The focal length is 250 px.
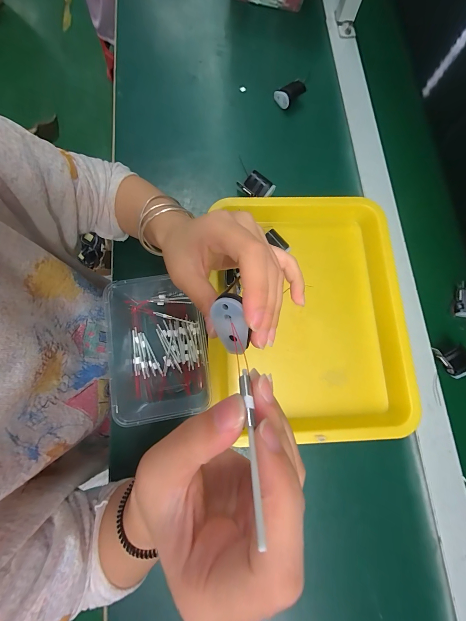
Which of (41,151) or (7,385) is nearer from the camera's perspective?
(7,385)

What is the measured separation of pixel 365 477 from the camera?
32.6 cm

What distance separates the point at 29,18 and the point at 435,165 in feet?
7.579

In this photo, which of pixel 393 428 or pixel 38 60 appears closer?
pixel 393 428

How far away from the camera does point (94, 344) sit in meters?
0.331

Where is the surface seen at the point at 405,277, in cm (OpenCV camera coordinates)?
(26.4, -5.1, 38.8)

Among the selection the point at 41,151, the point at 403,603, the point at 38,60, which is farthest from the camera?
the point at 38,60

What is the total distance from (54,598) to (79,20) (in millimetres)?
2314

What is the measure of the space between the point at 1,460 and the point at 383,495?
1.325 feet

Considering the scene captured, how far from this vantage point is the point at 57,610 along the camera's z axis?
18.4cm

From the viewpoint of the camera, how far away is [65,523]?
0.682ft

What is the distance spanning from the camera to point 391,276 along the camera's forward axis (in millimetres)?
358

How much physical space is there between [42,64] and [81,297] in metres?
2.009

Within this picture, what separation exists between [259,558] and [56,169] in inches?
12.69

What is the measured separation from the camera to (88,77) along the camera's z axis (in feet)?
4.861

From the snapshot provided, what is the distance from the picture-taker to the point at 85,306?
308 mm

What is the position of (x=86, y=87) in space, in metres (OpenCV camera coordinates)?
(-0.864, -1.314, 1.493)

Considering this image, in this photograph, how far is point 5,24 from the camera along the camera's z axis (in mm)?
1347

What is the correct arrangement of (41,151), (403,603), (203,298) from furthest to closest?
(403,603), (41,151), (203,298)

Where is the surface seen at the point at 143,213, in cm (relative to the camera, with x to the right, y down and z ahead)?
(-8.6, -9.4, 24.5)

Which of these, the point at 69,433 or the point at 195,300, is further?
the point at 69,433

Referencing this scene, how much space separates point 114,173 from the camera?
0.962 feet

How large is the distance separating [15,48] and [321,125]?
6.524 feet
